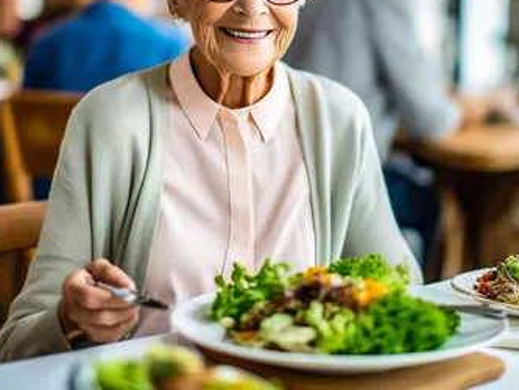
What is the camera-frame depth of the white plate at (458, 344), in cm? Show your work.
Edge pixels: (175, 331), (508, 321)
Actual size parallel to the image plane: about 30.7 cm
Apparent size = sqrt((508 - 175)^2 + (331 - 321)^2) = 333 px
Focal length: about 930 px
Depth = focal length * actual size / apparent size = 930 * 30.7 / 333 = 85.7 cm
